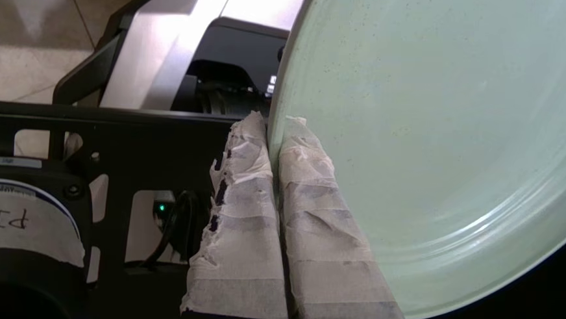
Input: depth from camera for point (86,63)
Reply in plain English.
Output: I'd say 0.480 m.
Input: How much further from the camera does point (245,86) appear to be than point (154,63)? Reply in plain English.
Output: Roughly 0.099 m.
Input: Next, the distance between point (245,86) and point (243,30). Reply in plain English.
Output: Estimated: 0.088 m.
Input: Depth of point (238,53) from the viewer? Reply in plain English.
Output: Somewhere near 0.545 m.
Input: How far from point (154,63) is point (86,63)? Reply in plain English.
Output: Close to 0.081 m.
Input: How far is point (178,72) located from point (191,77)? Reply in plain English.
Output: Best guess: 0.043 m.
